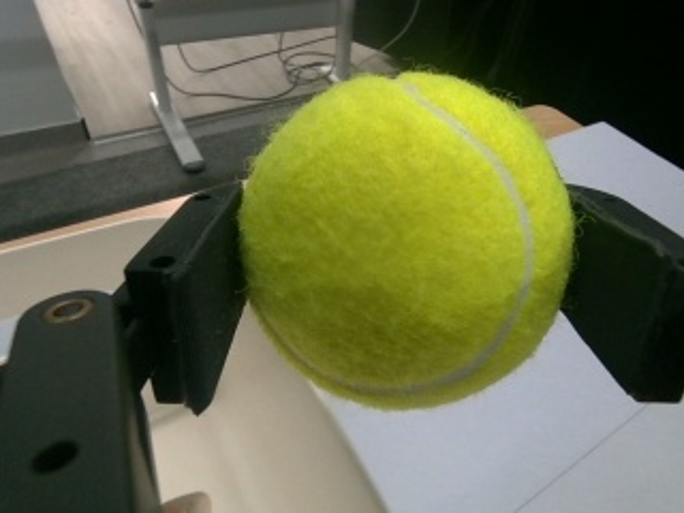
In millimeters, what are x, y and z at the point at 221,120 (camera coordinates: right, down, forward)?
(-467, -529, 1837)

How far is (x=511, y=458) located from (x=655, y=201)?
1.288ft

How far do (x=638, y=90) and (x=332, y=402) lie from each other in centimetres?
132.1

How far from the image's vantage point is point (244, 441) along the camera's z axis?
0.283m

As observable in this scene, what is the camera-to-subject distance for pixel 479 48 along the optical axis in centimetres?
165.8

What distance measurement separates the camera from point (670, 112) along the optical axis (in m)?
1.140

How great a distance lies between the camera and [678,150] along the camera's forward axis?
1.143 metres

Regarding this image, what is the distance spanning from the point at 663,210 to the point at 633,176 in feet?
0.215

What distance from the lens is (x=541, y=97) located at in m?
1.501

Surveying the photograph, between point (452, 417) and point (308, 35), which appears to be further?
point (308, 35)

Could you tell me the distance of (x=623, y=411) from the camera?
32.8cm

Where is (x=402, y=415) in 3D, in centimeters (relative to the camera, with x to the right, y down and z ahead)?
(4.2, 10.9, 31.4)

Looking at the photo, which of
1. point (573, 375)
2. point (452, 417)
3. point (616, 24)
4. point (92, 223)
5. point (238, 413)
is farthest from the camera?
point (616, 24)

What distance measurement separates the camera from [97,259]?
227mm

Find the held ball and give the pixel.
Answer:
[407,236]

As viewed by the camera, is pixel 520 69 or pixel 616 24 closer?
pixel 616 24

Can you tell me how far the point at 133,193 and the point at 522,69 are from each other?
4.376 feet

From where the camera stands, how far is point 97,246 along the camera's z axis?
8.79 inches
